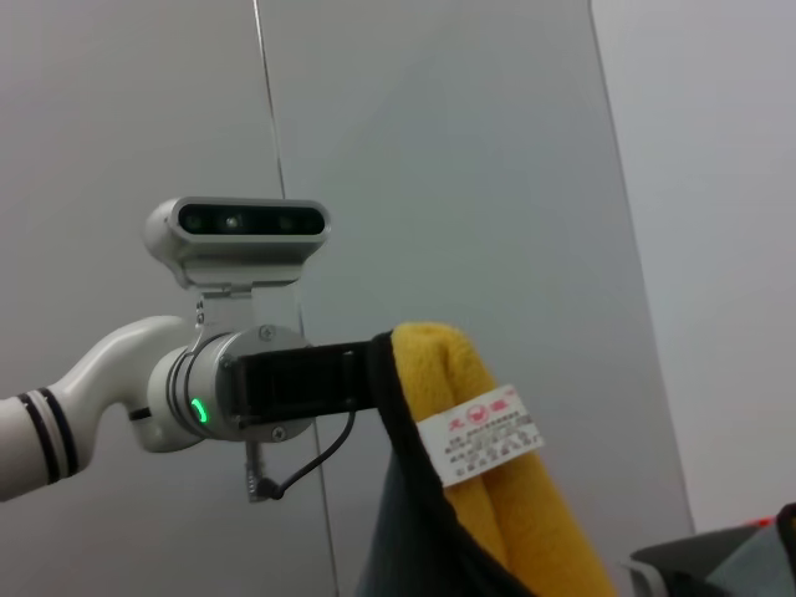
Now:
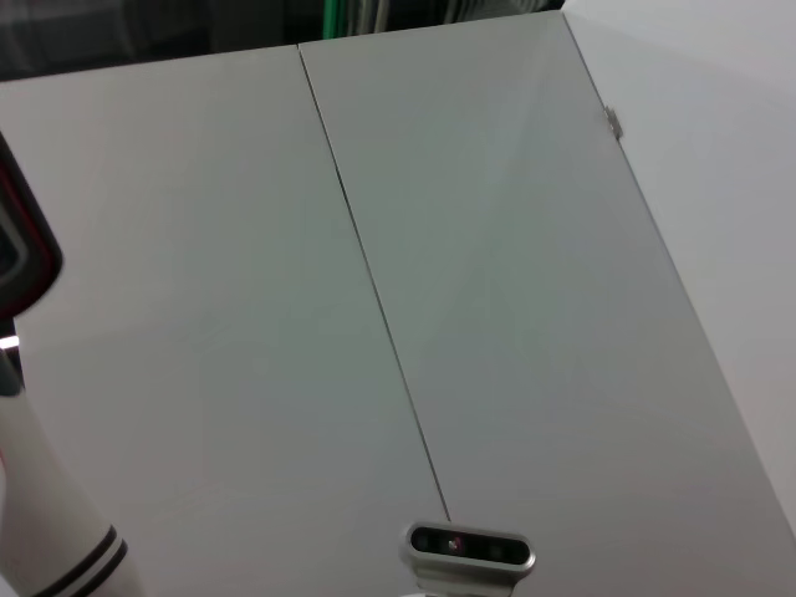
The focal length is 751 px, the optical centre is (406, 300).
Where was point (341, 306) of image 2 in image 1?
[226, 117]
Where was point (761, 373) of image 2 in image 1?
[680, 271]
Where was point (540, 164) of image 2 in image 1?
[491, 0]
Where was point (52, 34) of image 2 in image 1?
out of view
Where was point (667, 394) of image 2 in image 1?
[576, 280]
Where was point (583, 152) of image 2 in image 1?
out of view
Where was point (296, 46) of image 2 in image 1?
out of view
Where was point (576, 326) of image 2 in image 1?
[493, 190]
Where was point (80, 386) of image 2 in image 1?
out of view
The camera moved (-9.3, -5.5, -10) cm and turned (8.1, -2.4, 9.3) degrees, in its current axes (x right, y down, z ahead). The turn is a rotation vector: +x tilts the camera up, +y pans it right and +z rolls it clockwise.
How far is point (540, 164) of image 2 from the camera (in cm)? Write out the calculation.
In image 1: (491, 0)
Lens distortion: small
Corrected for the turn = (491, 0) rotated by (-8.1, 2.4, -9.3) degrees = (479, 104)
Shift in x = 479 − 540 = -61 px
Pixels from centre = 479 − 406 = 73 px
Depth = (focal length × move right − pixels from centre × move ahead) ÷ shift = (751 × (-9.3) − 73 × (-10)) ÷ (-61) = (-6984.3 − (-730)) ÷ (-61) = -6254.3 ÷ (-61) = 102.5 cm
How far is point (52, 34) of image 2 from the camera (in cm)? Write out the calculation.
In image 1: out of view, so can't triangulate
Depth by eye ≈ 318.0 cm
